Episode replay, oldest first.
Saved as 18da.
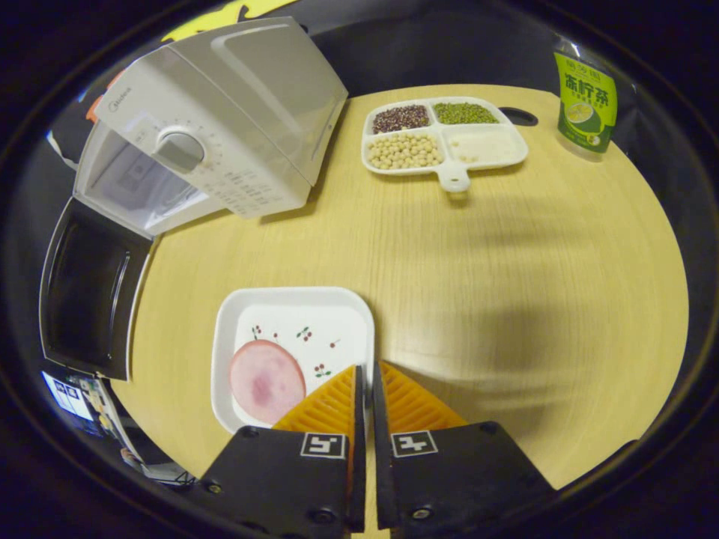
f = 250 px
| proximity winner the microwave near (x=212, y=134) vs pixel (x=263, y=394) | microwave near (x=212, y=134) |
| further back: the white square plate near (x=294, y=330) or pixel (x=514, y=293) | white square plate near (x=294, y=330) |
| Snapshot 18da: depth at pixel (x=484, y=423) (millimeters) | 61 |
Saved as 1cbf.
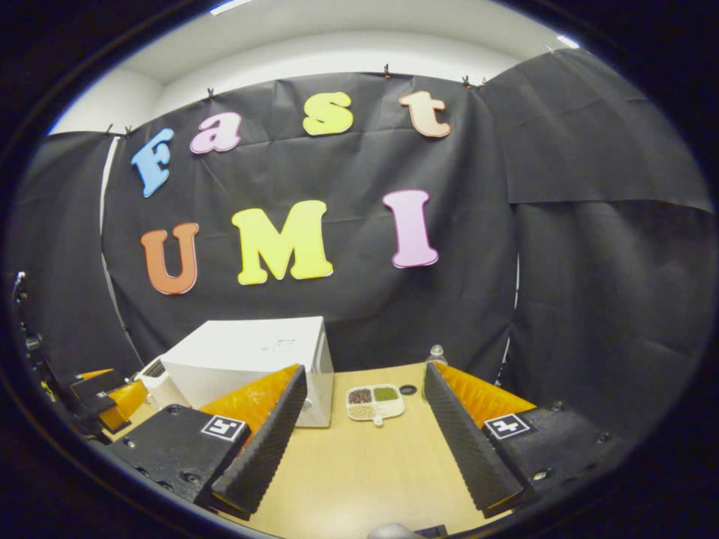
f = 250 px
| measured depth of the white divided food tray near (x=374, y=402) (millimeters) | 549 |
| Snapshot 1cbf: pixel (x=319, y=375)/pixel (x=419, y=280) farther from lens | pixel (x=419, y=280) |
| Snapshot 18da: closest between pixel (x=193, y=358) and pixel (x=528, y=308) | pixel (x=528, y=308) |
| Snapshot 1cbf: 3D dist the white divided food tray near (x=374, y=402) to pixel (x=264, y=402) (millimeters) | 572 |
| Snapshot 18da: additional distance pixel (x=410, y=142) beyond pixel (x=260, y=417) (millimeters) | 48 |
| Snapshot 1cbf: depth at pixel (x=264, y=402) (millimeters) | 91 |
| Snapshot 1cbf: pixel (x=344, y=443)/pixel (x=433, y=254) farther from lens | pixel (x=433, y=254) |
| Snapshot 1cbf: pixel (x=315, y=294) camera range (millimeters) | 812 |
